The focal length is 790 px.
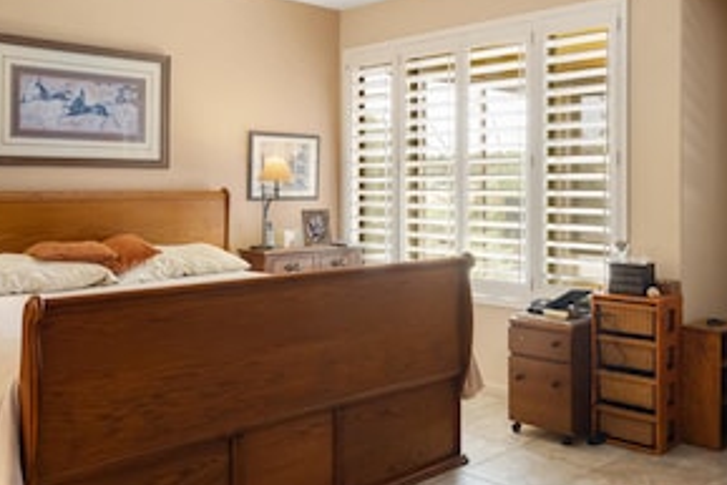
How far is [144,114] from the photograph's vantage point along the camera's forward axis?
5056mm

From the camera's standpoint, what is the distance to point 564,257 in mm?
4660

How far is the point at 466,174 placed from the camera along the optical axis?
514cm

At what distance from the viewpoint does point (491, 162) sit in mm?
4981

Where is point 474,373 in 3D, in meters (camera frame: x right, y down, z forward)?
(0.55, 0.62, 3.85)

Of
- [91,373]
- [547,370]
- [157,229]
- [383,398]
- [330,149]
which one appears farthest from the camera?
[330,149]

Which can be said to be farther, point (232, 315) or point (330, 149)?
point (330, 149)

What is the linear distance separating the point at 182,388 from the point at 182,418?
10 cm

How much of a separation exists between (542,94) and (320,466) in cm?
259

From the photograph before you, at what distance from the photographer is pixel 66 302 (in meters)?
2.47

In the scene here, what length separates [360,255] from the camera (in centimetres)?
570

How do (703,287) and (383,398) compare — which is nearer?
(383,398)

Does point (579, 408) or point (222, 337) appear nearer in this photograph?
point (222, 337)

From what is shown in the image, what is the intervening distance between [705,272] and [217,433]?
9.18 feet

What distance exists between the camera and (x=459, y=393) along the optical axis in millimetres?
3826

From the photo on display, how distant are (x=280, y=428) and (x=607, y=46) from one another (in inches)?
108

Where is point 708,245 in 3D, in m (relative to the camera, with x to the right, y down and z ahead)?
(1.92, 0.01, 4.25)

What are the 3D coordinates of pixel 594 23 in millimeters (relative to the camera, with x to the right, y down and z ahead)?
(1337, -1262, 4346)

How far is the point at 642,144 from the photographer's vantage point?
4.19 m

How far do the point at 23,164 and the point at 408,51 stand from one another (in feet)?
8.41

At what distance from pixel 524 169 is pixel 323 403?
2249 mm

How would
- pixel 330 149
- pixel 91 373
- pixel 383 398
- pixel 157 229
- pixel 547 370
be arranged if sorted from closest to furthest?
pixel 91 373 < pixel 383 398 < pixel 547 370 < pixel 157 229 < pixel 330 149

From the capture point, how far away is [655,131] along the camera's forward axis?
4.12 meters
